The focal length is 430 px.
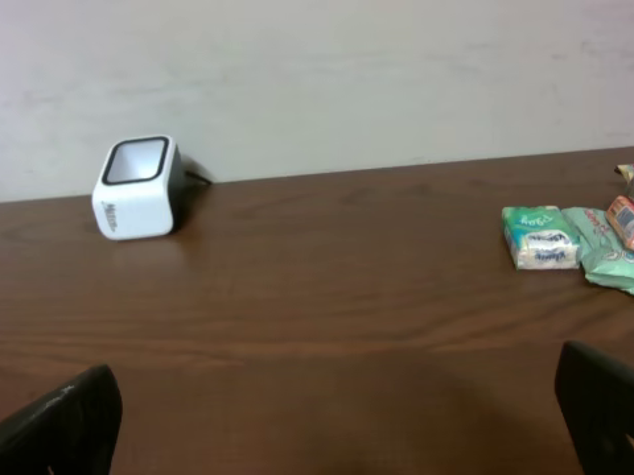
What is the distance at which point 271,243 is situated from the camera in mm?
468

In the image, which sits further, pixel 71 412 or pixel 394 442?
pixel 394 442

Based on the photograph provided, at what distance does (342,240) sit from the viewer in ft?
1.504

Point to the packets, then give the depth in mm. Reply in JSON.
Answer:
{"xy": [605, 238], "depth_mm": 365}

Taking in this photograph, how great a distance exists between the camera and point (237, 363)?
0.327 m

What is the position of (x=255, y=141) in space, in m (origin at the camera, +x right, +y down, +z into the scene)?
(-0.080, -0.126, 0.564)

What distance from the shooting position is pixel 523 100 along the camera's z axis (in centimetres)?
53.5

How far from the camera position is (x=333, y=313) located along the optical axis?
0.363 m

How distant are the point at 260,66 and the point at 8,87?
1.063ft

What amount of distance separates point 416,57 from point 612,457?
1.635 feet

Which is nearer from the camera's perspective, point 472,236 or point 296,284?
point 296,284

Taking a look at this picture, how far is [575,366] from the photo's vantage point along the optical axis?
8.2cm

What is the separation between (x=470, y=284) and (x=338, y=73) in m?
0.296

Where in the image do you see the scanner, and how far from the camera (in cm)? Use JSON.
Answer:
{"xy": [134, 188], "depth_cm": 46.1}

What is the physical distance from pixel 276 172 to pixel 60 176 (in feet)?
1.002

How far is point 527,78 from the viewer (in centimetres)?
51.8

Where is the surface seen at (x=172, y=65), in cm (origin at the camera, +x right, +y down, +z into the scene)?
(-17.4, -20.8, 51.7)

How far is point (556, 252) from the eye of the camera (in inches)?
14.51

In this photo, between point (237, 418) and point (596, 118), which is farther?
point (596, 118)
